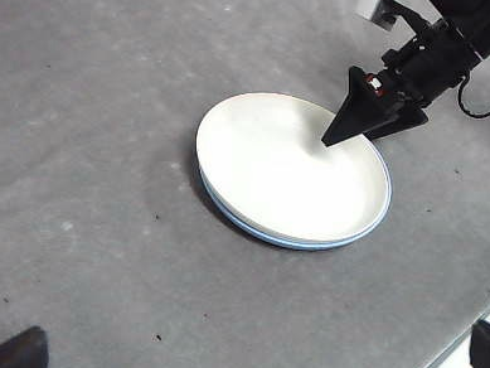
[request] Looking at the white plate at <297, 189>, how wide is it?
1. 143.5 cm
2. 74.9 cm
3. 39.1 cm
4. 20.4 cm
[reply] 4
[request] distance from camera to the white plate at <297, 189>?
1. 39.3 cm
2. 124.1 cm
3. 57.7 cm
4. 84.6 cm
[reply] 3
